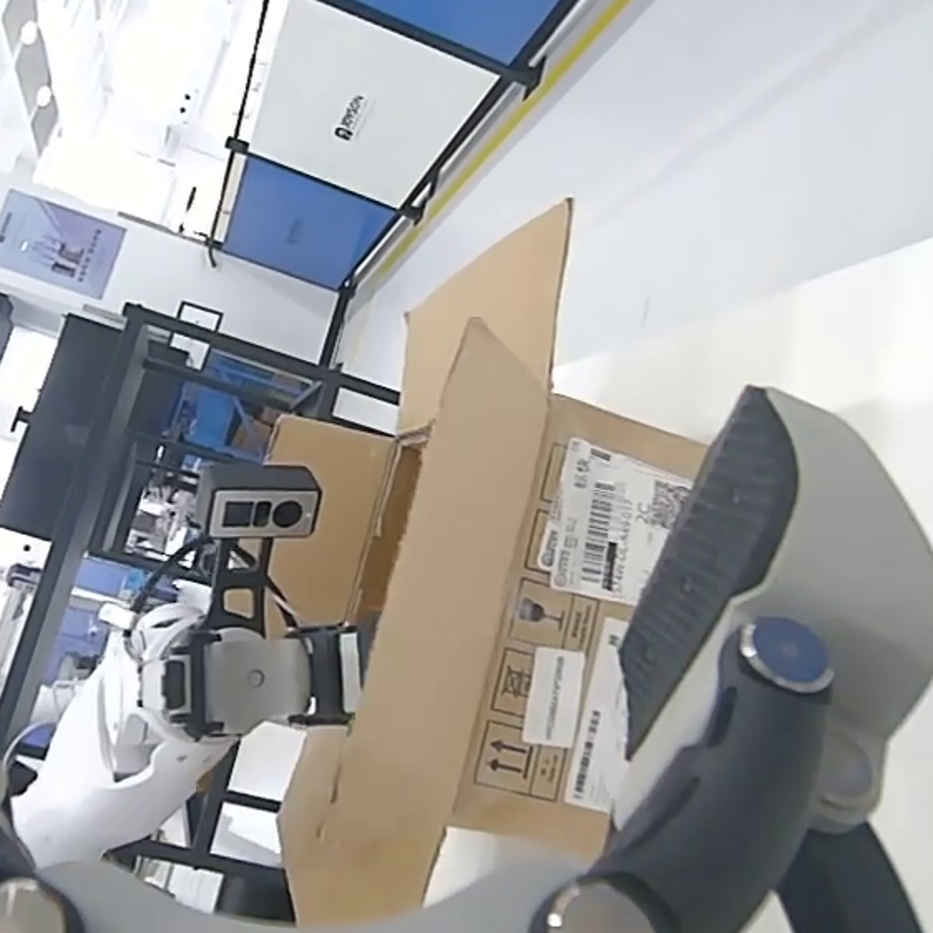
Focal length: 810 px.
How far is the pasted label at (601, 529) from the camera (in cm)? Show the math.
True size ≈ 7.8 cm
Edge pixels: (577, 594), (630, 456)
Size in the image = sqrt((630 - 577)^2 + (594 - 456)^2) = 148 px
Depth = focal length * true size / size in the image = 810 * 7.8 / 148 = 42.7 cm
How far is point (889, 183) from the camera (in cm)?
130.3
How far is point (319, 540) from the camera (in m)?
0.714
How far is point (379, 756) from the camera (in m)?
0.382
